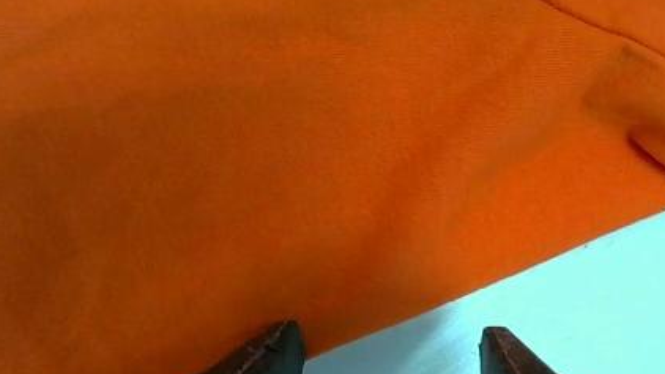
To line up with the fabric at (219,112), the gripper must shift left.
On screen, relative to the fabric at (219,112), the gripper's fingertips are lower.
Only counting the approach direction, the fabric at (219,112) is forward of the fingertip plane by 1.1 in.
